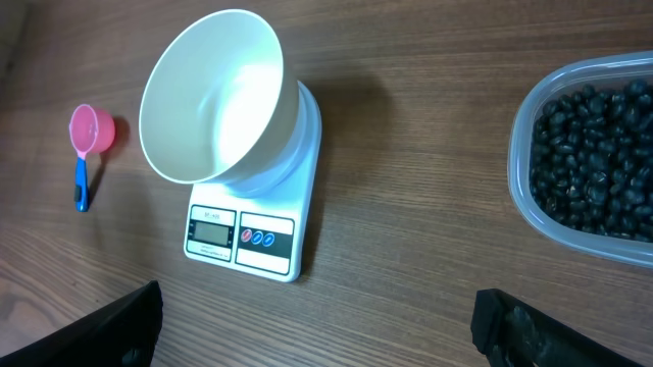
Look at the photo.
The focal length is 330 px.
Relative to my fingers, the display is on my left.
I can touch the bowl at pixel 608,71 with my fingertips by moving 171 mm to the right, 50 mm up and 137 mm forward.
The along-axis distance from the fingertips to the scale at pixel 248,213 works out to 230 mm.
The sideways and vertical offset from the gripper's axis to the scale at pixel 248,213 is 80 mm to the left and 102 mm down.
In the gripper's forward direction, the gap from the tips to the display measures 238 mm.
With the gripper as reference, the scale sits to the left.
